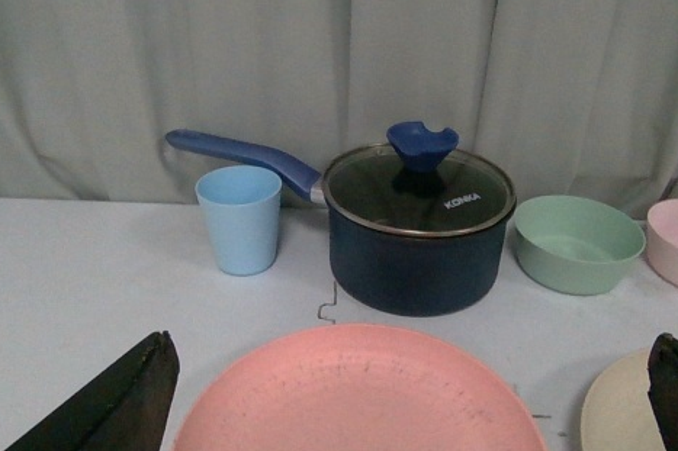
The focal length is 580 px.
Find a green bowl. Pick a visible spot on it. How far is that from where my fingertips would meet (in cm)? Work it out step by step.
Where the fingertips would meet: pixel (399, 338), depth: about 10.2 cm
Green bowl: pixel (578, 244), depth: about 59.3 cm
Forward = object depth - fingertip depth = 59.3 - 10.2 = 49.1 cm
Right of the fingertips: about 22.7 cm
Down from the fingertips: about 0.8 cm
Total distance = sqrt(forward^2 + right^2 + down^2) = sqrt(49.1^2 + 22.7^2 + 0.8^2) = 54.1 cm
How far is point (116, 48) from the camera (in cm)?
52.6
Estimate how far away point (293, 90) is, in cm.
55.3
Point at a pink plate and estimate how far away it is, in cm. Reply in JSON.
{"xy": [350, 438], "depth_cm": 38.7}
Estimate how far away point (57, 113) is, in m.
0.581
